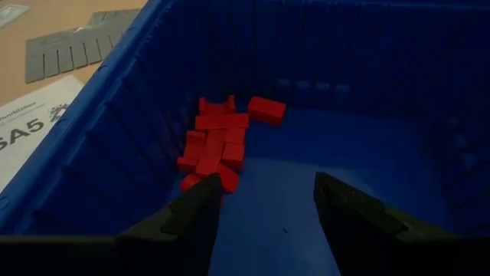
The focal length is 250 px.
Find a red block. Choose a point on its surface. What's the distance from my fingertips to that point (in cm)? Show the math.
Where the fingertips would meet: at (269, 183), depth ≈ 11.0 cm
Red block: at (266, 110), depth ≈ 36.9 cm
Forward = object depth − fingertip depth = 36.9 − 11.0 = 25.9 cm
Right of the fingertips ≈ 1.9 cm
Down from the fingertips ≈ -6.4 cm
Total distance = √(forward² + right² + down²) = √(25.9² + 1.9² + (-6.4)²) = 26.7 cm
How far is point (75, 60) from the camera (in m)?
0.58
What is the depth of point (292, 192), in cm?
32.3
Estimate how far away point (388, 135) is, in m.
0.36
